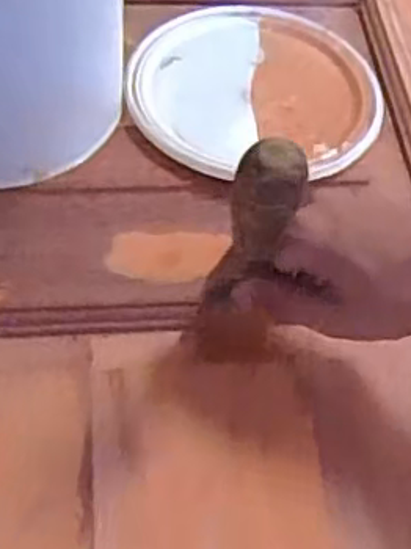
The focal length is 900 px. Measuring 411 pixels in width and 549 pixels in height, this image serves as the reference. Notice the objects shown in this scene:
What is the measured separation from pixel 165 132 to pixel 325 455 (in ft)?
0.783

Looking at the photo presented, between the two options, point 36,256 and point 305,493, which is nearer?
point 305,493

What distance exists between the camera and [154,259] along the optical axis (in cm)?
53.8

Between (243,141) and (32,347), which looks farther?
(243,141)

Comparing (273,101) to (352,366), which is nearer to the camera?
(352,366)

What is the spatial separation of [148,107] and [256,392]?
216mm

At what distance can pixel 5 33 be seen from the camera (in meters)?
0.495

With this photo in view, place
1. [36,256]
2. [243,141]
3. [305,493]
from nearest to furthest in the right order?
[305,493], [36,256], [243,141]

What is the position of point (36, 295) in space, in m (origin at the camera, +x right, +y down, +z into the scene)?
(-0.097, 0.012, 0.519)

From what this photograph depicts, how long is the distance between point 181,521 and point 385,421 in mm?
126

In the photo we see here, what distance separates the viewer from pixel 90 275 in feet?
1.747

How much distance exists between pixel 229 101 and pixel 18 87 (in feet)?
0.549

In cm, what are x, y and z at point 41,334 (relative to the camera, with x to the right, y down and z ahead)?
(-9.3, 3.4, 51.3)

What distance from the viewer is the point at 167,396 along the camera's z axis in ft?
1.629

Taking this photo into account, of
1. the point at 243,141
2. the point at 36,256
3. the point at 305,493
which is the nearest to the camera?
the point at 305,493

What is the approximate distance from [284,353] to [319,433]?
51 millimetres

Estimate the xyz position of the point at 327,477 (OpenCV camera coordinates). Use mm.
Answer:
(66, 110, 481)

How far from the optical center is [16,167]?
1.867 ft

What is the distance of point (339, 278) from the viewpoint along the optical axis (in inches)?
17.20

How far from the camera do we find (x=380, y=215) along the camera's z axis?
45.7cm

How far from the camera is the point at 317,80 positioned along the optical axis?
0.648 meters

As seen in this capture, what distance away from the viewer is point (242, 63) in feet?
2.163

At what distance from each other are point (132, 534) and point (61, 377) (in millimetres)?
98
